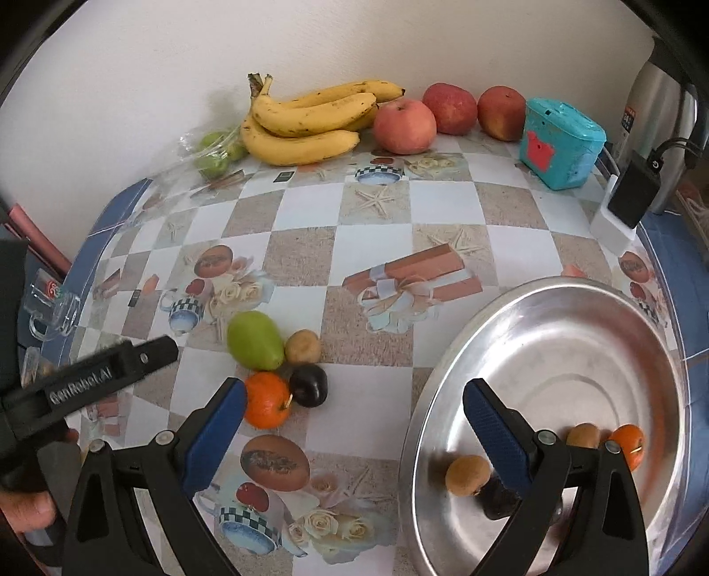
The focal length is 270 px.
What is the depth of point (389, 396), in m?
0.166
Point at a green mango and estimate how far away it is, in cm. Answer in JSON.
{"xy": [255, 343], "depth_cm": 16.5}
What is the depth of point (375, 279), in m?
0.206
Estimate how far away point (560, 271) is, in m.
0.177
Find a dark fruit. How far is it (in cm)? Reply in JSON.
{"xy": [309, 379], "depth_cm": 15.8}
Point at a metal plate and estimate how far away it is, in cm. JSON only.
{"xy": [565, 351], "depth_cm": 14.9}
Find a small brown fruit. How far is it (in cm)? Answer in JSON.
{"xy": [469, 472], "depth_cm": 11.7}
